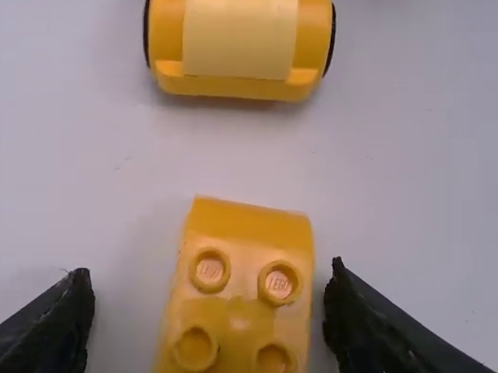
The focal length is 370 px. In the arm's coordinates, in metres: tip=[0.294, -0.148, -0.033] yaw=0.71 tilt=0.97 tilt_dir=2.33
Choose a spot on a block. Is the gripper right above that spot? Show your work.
Block: pixel (242, 328)
Going straight down, the gripper lands at: (207, 289)
Offset right in the image ≈ 0.009 m
Offset up in the image ≈ -0.010 m
Image right, in the arm's axes = (cos(yaw), sin(yaw)) = (cos(0.71), sin(0.71)) = (0.758, 0.652)
Image up, in the arm's axes = (-sin(yaw), cos(yaw)) = (-0.652, 0.758)
Move = offset right × image right + offset up × image up = 0.009 × (0.758, 0.652) + (-0.010) × (-0.652, 0.758) = (0.013, -0.002) m
Target = tip + move = (0.294, -0.148) + (0.013, -0.002) = (0.307, -0.150) m
Length of the move = √(0.013² + (-0.002)²) = 0.013 m
Lined up (within 0.02 m)? 0.013 < 0.02, so yes
